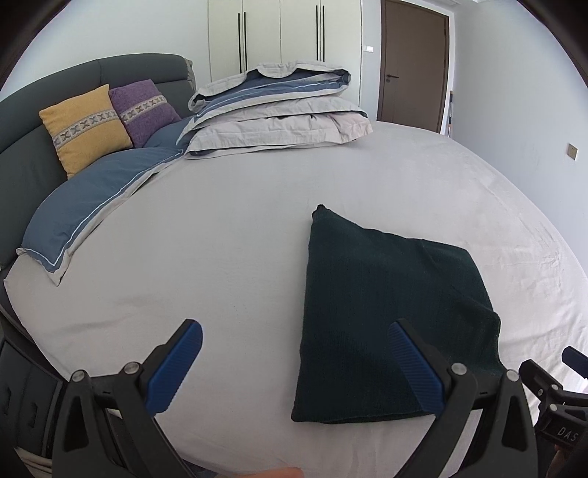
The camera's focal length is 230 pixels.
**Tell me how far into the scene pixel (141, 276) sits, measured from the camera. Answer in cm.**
30.5 centimeters

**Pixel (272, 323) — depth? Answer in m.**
0.247 meters

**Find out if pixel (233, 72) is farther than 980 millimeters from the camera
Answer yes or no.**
yes

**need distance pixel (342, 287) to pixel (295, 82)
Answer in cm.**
81.6 centimeters

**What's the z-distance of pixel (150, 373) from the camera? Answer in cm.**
6.3 centimeters

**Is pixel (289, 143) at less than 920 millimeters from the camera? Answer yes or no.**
yes

